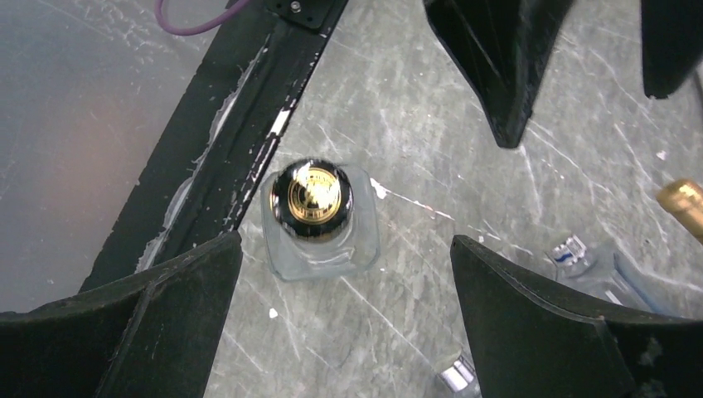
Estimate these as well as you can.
Prompt: Guess how far the surface at (87, 104) is from the lens. A rough figure will do. Use a full sentence.
Response: The surface at (87, 104) lies at roughly 398mm from the camera.

Prompt: The surface at (255, 148) to the surface at (241, 60), how far? A rough figure will do. Use a full sentence.
Response: Taking depth into account, the surface at (255, 148) and the surface at (241, 60) are 107mm apart.

Prompt: What depth does the camera see the surface at (546, 229) at? A rough figure will do. Use a full sentence.
Response: In camera coordinates, the surface at (546, 229) has a depth of 418mm.

Prompt: What's the z-distance of the surface at (255, 148) from the camera? A rough figure will do. Use a full sentence.
Response: The surface at (255, 148) has a depth from the camera of 407mm.

Prompt: the depth at the surface at (241, 60)? A rough figure will do. Use a full sentence.
Response: Relative to the camera, the surface at (241, 60) sits at a depth of 417mm.

